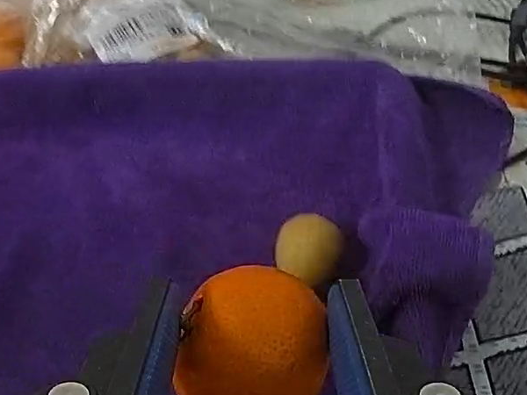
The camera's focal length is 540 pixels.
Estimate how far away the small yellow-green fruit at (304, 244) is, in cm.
18.3
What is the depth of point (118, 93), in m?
0.251
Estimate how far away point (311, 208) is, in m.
0.210
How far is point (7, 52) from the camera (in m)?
0.309
